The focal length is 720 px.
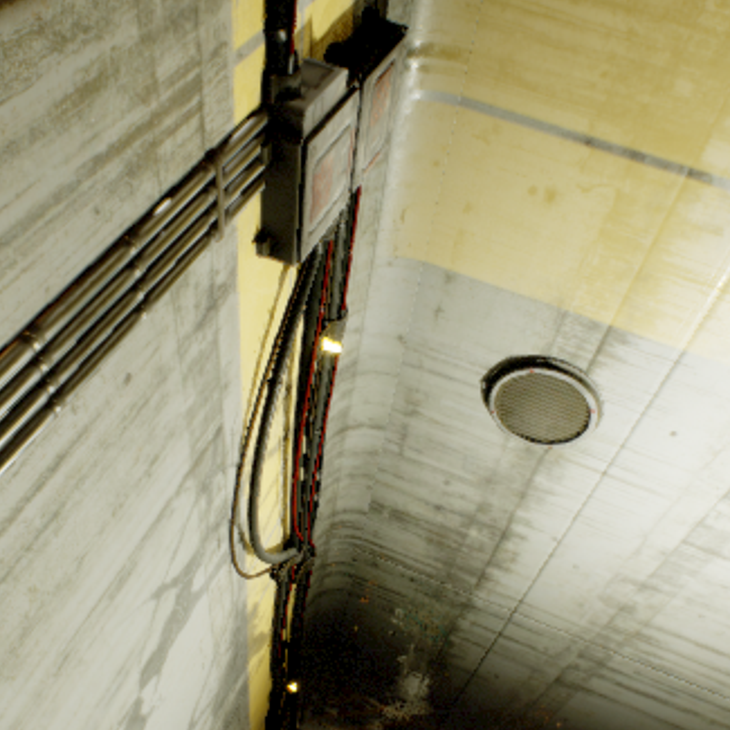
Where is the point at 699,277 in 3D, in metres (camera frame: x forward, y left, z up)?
(4.24, -1.92, 0.46)

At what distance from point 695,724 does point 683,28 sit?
272 inches

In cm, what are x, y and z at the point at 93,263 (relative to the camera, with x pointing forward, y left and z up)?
(204, 74, 26)

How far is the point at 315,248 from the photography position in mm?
3548

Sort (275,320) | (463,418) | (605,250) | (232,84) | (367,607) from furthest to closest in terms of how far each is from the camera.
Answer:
(367,607) > (463,418) > (605,250) > (275,320) > (232,84)

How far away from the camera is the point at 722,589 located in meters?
5.80

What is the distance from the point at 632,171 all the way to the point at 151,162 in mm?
2781

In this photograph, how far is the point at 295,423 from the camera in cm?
442

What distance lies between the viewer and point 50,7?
165 cm

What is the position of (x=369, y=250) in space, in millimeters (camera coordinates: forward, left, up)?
(4761, -31, 688)

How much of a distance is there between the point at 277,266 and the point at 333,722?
33.6 ft

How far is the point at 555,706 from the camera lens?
26.8ft

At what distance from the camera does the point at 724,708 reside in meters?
6.90

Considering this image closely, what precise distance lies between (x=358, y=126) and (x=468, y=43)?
1.02m

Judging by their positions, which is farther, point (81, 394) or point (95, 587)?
point (95, 587)

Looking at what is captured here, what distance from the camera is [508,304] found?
15.9ft

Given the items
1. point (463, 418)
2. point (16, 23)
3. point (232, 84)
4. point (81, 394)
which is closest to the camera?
point (16, 23)

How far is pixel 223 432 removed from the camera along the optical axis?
348 centimetres

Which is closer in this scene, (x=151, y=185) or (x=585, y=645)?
(x=151, y=185)

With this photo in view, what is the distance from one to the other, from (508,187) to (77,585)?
3.17m

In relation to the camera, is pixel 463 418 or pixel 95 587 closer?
pixel 95 587

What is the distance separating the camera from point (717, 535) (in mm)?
5434

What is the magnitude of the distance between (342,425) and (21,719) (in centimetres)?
378
